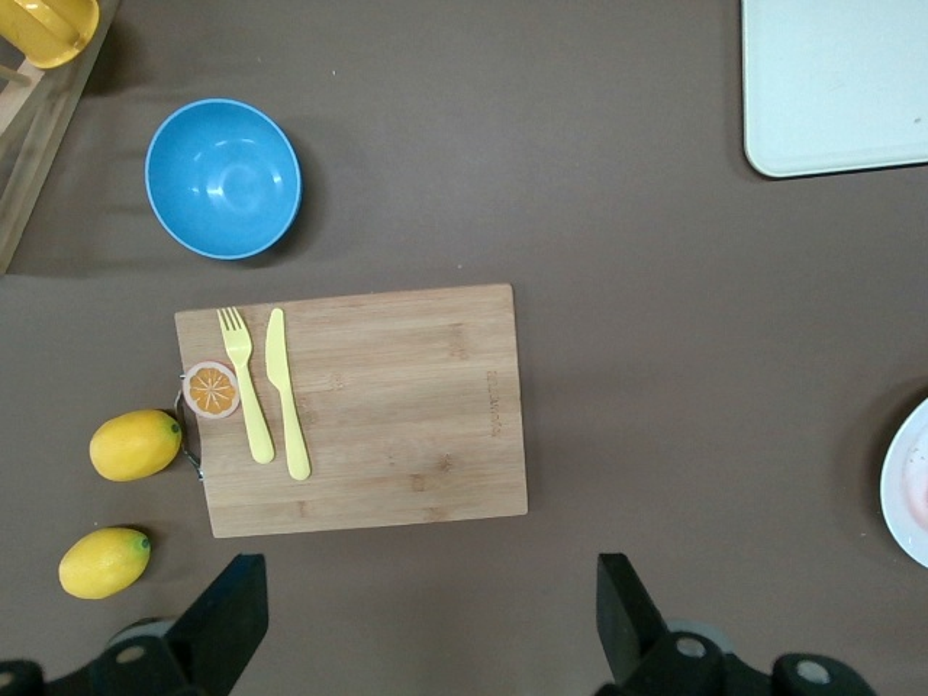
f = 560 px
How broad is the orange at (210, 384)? 2.2 inches
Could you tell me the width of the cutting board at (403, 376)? 12.7 inches
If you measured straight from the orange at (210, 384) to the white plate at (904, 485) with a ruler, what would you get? 28.0 inches
